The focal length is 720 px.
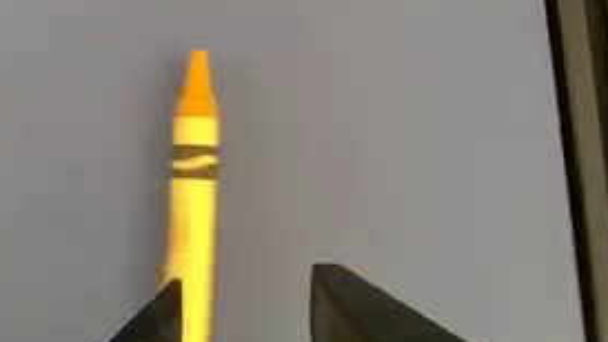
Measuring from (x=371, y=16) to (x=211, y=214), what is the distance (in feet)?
0.181

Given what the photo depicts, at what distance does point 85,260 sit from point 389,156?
6.8 centimetres

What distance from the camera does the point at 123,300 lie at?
13.7 centimetres

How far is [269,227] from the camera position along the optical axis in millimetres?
149

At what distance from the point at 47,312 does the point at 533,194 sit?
0.358ft

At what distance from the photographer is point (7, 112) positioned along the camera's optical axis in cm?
12.9

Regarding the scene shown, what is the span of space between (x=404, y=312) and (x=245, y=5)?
0.079m

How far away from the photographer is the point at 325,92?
154 millimetres

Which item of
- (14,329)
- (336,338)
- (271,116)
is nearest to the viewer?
(336,338)

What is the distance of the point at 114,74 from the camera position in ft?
0.448

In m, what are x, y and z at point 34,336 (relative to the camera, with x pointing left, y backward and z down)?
(0.051, -0.130, 0.032)

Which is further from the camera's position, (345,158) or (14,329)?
(345,158)

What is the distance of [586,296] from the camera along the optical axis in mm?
177

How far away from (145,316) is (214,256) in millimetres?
60

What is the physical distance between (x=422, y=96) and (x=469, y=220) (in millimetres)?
29

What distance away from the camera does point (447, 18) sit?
165 millimetres

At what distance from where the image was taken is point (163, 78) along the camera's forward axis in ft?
0.461

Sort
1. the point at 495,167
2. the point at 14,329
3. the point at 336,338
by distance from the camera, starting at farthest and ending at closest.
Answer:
the point at 495,167 > the point at 14,329 > the point at 336,338

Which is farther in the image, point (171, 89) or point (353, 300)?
point (171, 89)

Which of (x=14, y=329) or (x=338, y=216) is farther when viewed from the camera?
(x=338, y=216)

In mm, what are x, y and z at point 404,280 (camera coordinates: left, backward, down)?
(-21, -160, 23)

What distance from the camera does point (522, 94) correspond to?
172 mm

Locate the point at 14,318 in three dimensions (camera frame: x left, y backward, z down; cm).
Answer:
(5.5, -12.9, 2.8)
